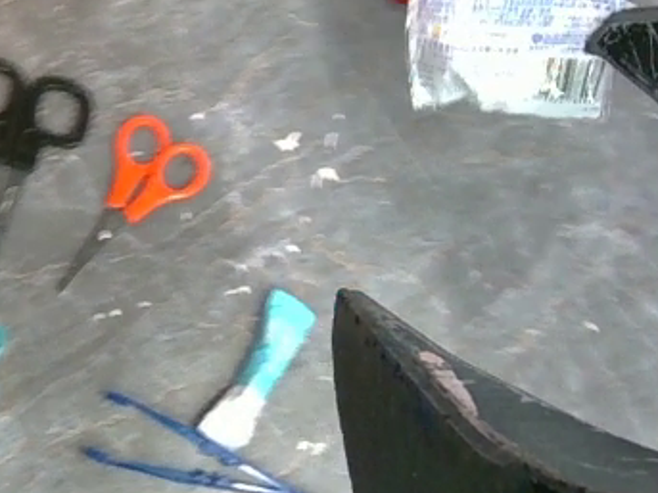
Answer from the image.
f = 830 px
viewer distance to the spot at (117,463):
345 mm
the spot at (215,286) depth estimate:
378 mm
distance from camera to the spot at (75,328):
349 mm
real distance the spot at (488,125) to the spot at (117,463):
254 mm
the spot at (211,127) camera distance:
389 mm
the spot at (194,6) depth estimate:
395 mm
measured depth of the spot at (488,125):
454 mm
